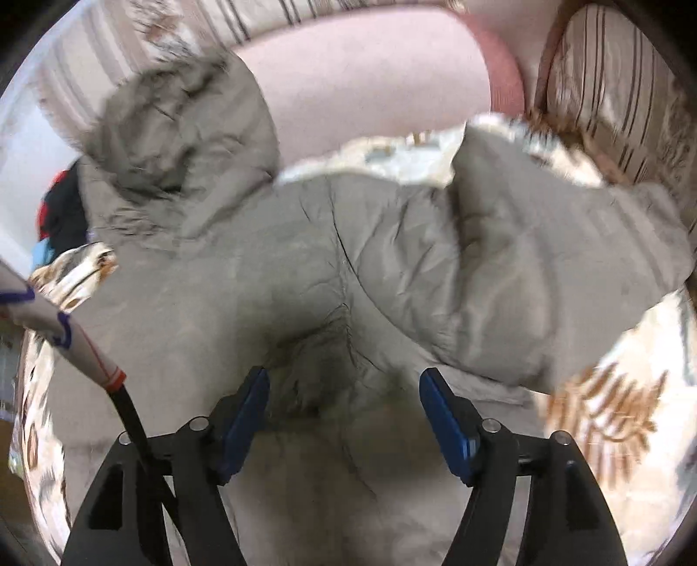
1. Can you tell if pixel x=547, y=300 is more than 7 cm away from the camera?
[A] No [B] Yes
B
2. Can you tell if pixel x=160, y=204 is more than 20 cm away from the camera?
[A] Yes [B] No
A
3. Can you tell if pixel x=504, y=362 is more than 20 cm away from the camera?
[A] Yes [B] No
B
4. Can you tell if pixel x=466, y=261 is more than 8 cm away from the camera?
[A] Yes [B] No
A
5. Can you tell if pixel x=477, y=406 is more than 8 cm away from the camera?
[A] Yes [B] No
A
